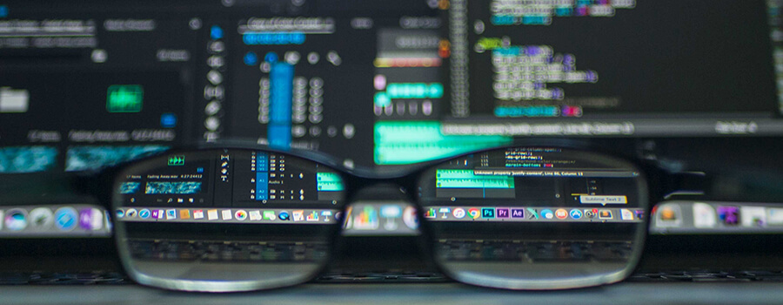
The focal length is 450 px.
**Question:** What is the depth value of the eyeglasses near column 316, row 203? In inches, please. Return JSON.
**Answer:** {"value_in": 4.4}

